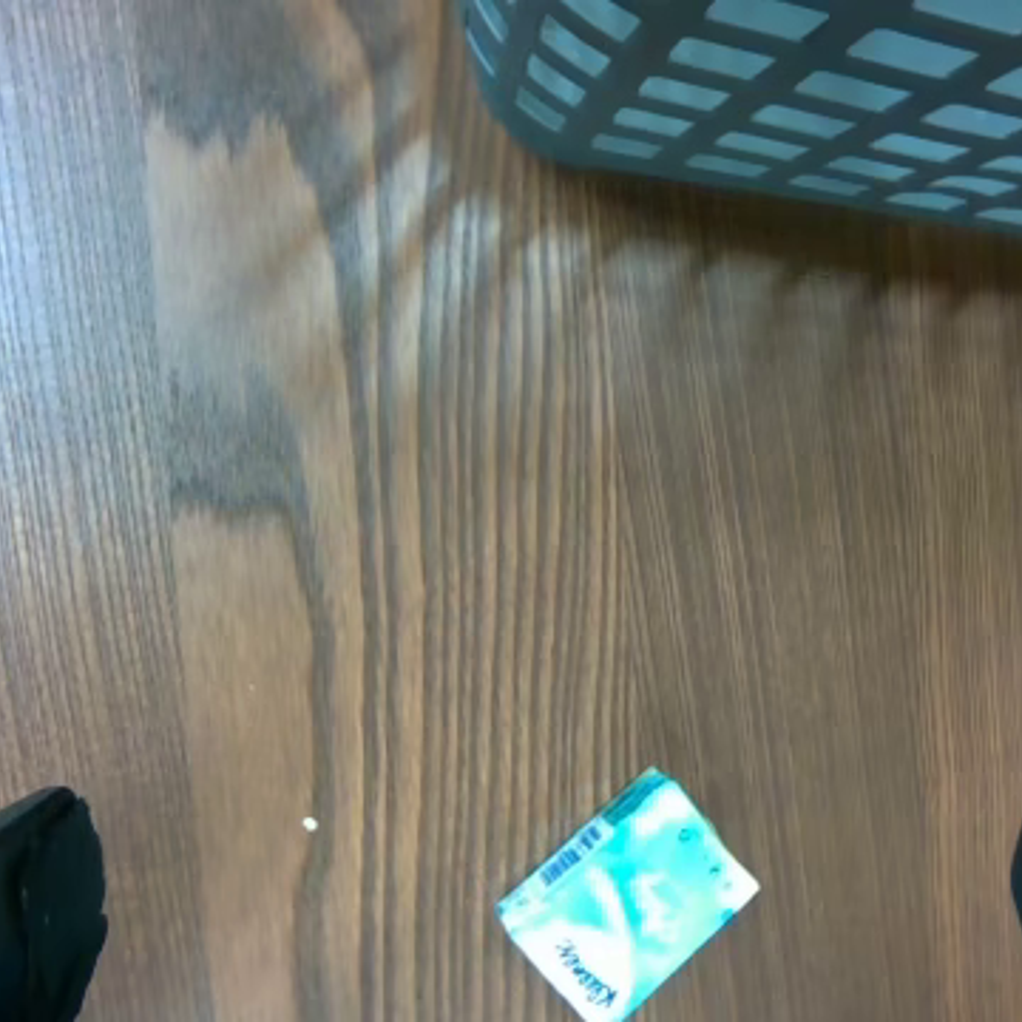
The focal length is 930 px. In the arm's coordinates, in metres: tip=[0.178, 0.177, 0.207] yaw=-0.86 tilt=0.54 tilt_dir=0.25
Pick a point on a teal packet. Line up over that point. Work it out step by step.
Teal packet: pixel (643, 884)
Going straight down, the gripper lands at: (383, 626)
Error right in the picture ~ 0.086 m
Error up in the picture ~ -0.084 m
Picture right, in the arm's axes = (cos(yaw), sin(yaw)) = (cos(-0.86), sin(-0.86)) = (0.652, -0.758)
Picture up, in the arm's axes = (-sin(yaw), cos(yaw)) = (0.758, 0.652)
Move = error right * picture right + error up * picture up = 0.086 * (0.652, -0.758) + (-0.084) * (0.758, 0.652) = (-0.008, -0.120) m
New position = tip + move = (0.178, 0.177) + (-0.008, -0.120) = (0.170, 0.057) m
Distance to move = sqrt((-0.008)**2 + (-0.120)**2) = 0.120 m
Lined up before moving (within 0.02 m)? 0.120 >= 0.02, so no
